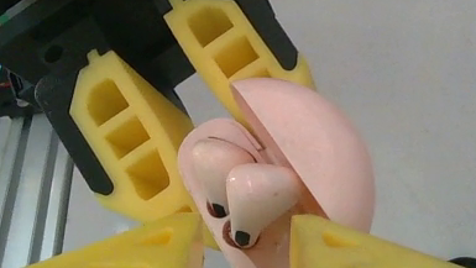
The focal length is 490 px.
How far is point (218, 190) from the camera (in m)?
0.11
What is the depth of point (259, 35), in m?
0.13
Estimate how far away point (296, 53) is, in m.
0.13
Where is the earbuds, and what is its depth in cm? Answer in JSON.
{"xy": [262, 200], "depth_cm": 9.8}
